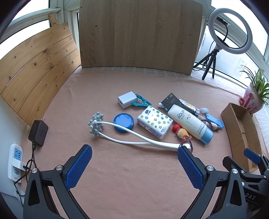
**Distance between the blue lid near (123,122) and the massager near (117,133) please
Answer in inches.**
~1.2 inches

**How far does the camera sit from the blue lid near (123,122)? Answer in inches.**
~9.7 inches

**Between the massager near (117,133) and the spot at pixel (208,99), how much farther out is the latter? Answer in inches.**
~4.0 inches

